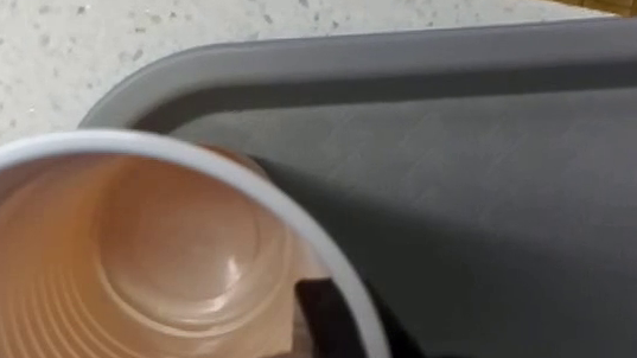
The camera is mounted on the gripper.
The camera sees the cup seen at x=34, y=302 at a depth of 208mm.
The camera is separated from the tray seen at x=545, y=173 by 268mm.
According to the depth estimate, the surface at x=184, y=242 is 246mm from the camera.
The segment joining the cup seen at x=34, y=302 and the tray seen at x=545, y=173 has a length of 152mm.
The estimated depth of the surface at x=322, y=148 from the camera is 263mm.
